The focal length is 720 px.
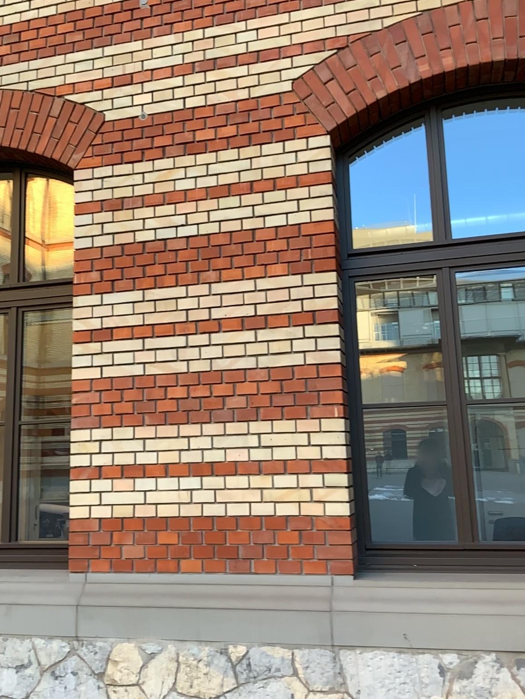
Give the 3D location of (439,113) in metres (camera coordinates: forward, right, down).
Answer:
(4.08, 1.01, -1.34)

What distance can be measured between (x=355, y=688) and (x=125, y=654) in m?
1.16

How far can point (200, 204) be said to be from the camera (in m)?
4.06

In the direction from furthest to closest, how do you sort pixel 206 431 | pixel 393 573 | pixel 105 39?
pixel 105 39, pixel 206 431, pixel 393 573

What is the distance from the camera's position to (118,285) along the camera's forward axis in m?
4.11

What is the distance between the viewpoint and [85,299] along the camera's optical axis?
13.6 feet

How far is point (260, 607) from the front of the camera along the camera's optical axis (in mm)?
3596

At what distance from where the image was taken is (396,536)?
3.84 m

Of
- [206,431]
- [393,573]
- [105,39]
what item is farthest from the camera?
[105,39]

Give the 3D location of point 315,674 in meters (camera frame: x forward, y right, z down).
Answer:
(3.49, 0.25, 1.55)

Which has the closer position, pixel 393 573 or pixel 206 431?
pixel 393 573

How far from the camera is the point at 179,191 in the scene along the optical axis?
4.10 metres

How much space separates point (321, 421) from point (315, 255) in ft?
2.91

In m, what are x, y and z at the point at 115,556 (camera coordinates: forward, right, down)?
(3.91, -0.80, 1.12)

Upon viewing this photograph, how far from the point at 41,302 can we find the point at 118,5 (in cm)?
195

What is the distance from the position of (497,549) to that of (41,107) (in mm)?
3678

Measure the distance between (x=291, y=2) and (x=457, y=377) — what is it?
2.35m

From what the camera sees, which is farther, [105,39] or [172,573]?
[105,39]

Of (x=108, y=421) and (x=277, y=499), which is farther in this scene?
(x=108, y=421)

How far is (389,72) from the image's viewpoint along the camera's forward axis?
154 inches

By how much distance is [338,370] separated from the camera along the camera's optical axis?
12.4ft

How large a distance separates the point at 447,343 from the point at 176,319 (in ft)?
4.86

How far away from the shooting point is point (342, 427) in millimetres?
3743
